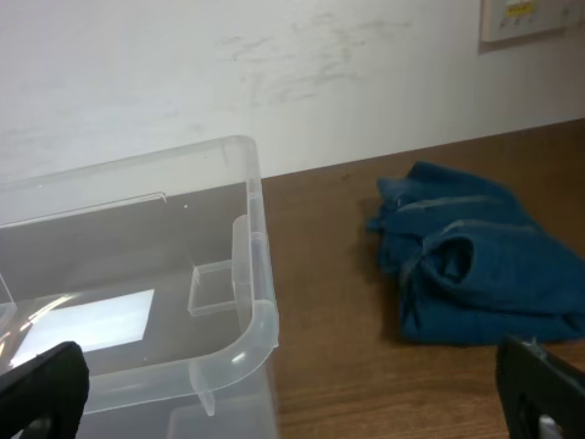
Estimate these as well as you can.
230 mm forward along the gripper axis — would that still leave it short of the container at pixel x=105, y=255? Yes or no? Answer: Yes
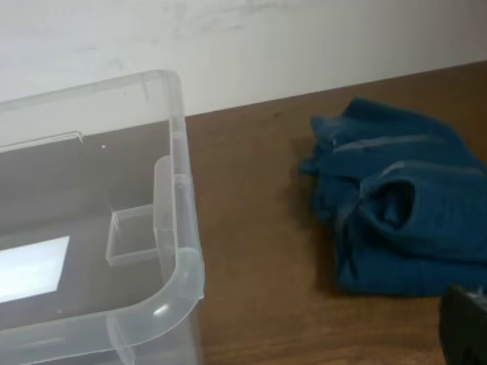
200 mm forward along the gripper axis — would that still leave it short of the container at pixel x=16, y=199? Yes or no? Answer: Yes
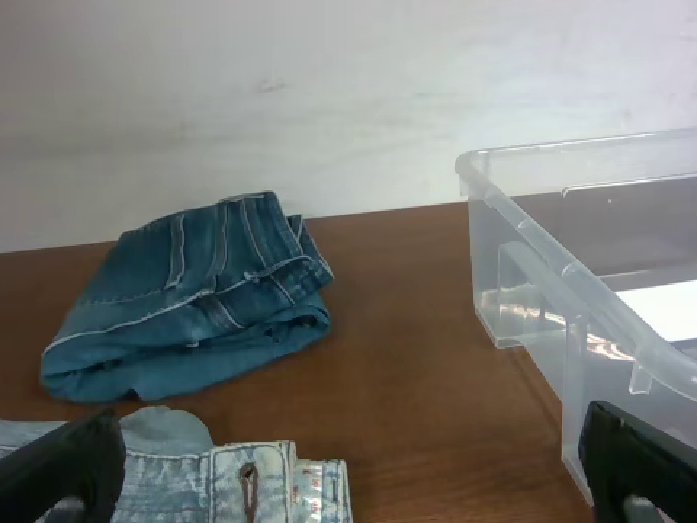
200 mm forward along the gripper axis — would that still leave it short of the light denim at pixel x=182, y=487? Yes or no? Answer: No
